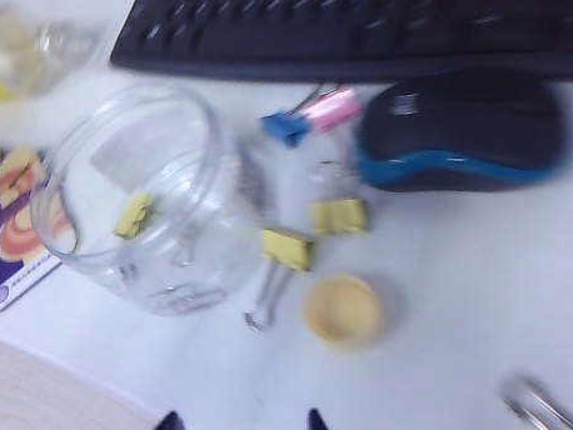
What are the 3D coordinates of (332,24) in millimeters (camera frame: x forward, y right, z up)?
(319, 26, 108)

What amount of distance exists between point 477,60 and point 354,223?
9.9 centimetres

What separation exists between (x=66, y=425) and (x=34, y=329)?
0.213ft

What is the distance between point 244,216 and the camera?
0.27 meters

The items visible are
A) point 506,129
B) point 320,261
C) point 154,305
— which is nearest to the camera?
point 506,129

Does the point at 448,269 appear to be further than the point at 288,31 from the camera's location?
No

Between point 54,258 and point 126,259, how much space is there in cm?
10.9

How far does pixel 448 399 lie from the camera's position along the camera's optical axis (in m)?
0.22

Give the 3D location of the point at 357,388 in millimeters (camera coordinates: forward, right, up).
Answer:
(235, 29, -71)

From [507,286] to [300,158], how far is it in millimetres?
128

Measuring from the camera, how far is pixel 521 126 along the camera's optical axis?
0.768 feet

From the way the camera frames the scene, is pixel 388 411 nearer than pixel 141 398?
Yes

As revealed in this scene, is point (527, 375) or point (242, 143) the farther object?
point (242, 143)

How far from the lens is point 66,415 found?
28.9 cm

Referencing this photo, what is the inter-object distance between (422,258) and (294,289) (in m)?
0.06

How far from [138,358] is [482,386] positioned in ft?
0.54

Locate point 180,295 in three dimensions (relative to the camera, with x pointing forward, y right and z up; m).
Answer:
(0.287, -0.053, -0.040)

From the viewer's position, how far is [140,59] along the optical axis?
0.39 meters

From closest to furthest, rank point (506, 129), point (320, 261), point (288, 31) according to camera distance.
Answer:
point (506, 129) < point (320, 261) < point (288, 31)

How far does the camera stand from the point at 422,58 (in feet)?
0.94

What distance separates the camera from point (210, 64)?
0.36 m

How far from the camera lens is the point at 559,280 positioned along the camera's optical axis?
0.22 metres

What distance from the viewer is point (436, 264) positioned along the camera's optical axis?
24.7 cm
